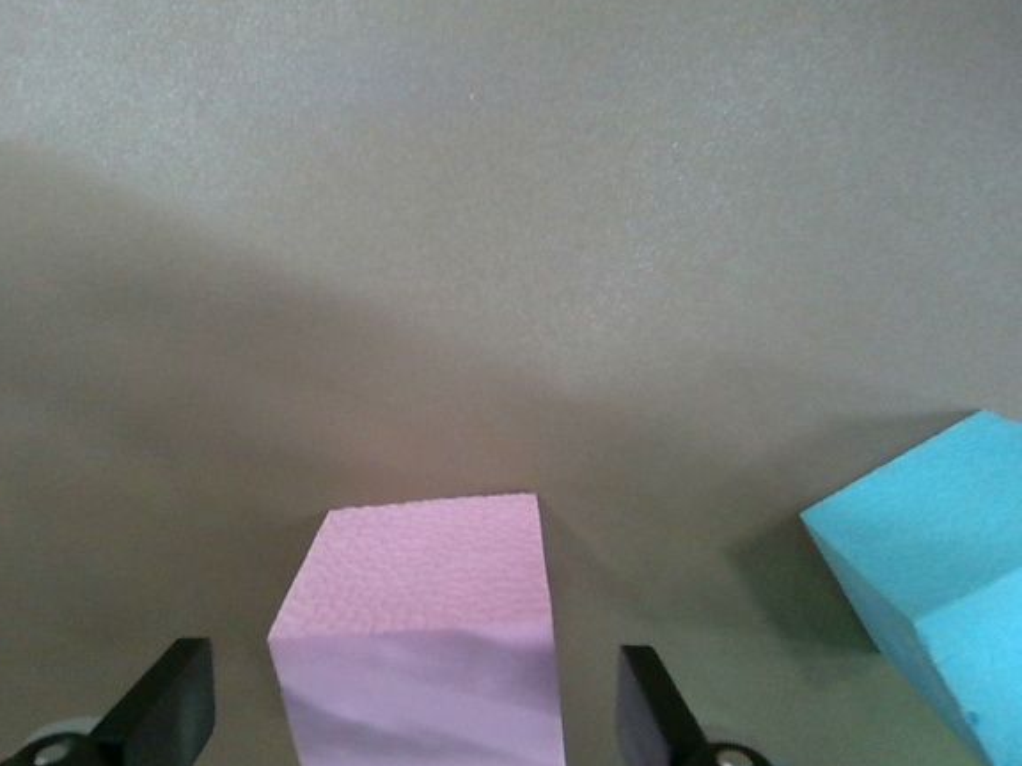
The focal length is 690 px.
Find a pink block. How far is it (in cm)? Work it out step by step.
Position in the image: (412, 632)
Opposite edges: (283, 688), (554, 663)
Apparent span = √((554 − 283)² + (688 − 663)²) = 272 px
True span ≈ 5.7 cm
Distance from the camera = focal length × true span / apparent span = 690 × 5.7 / 272 = 14.5 cm
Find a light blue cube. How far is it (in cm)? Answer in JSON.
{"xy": [921, 539], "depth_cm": 16.8}
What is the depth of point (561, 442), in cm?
19.6
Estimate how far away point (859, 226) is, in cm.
17.8
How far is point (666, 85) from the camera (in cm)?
16.9
